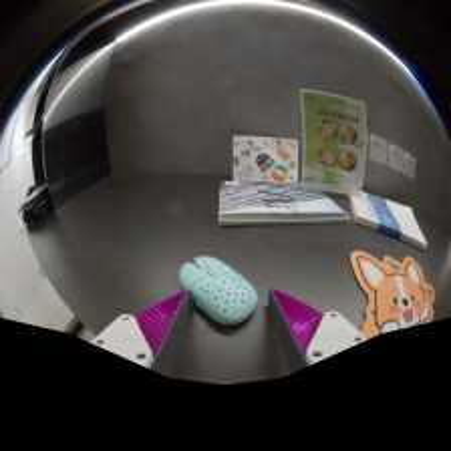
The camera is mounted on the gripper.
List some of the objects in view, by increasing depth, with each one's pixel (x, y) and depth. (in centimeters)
1. teal computer mouse: [222, 292]; 16.0 cm
2. green menu sign: [333, 125]; 36.9 cm
3. white book: [240, 202]; 39.9 cm
4. white illustrated card: [270, 160]; 51.6 cm

